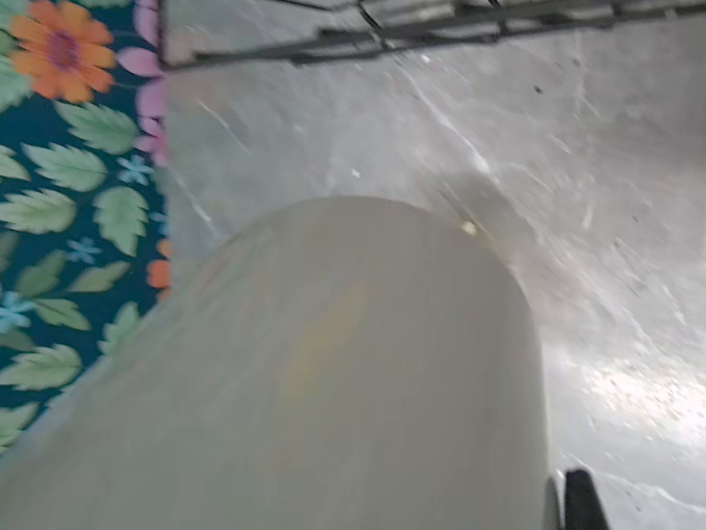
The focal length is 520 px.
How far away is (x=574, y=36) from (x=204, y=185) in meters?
0.463

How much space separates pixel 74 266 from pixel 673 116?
71.1 cm

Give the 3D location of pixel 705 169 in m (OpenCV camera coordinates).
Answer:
(0.153, -0.038, 0.196)

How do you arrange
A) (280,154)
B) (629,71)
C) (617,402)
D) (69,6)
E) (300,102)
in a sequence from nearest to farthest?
(629,71) → (617,402) → (300,102) → (280,154) → (69,6)

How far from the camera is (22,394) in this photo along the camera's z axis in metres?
0.750

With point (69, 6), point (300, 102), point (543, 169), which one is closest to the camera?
point (543, 169)

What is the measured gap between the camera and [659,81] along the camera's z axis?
0.208 meters

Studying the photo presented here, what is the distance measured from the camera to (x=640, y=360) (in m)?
0.235

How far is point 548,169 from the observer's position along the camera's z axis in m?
0.266

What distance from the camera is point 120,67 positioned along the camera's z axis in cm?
74.8

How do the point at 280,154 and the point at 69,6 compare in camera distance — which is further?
the point at 69,6

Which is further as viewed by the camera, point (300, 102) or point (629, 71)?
point (300, 102)

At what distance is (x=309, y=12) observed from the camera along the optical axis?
43.7 cm

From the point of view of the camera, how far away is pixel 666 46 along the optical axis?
203 mm

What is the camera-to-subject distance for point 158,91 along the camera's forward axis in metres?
0.772

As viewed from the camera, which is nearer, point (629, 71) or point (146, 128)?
point (629, 71)

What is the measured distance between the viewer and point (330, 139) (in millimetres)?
433

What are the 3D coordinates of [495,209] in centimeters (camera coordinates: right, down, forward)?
(8.4, -3.0, 30.1)

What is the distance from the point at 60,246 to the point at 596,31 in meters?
0.674

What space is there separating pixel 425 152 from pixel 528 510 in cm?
29.5

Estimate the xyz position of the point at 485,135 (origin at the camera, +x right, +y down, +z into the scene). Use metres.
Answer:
(0.077, -0.072, 0.301)

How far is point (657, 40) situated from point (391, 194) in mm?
211
